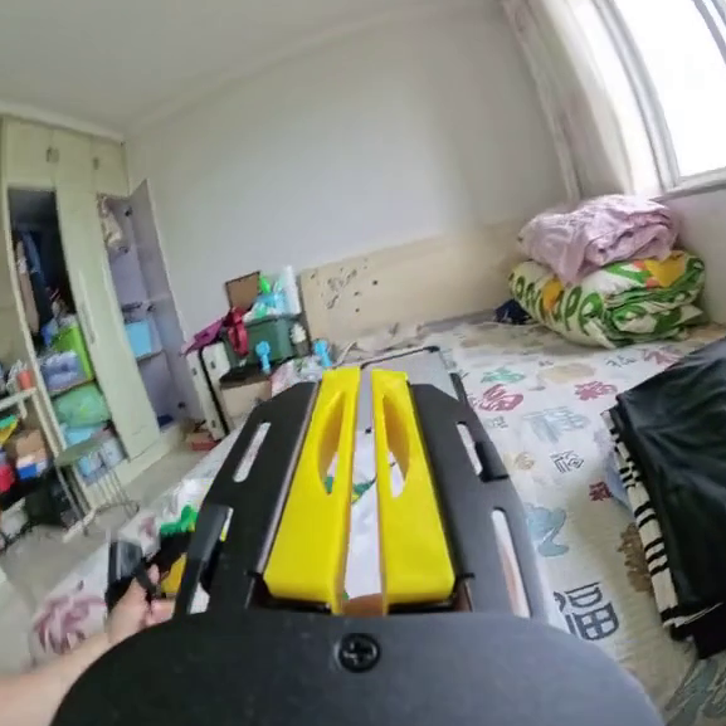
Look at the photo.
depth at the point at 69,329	2.6 meters.
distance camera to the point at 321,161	3.1 meters.
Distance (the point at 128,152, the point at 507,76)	4.2 meters.
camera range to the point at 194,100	3.1 meters.
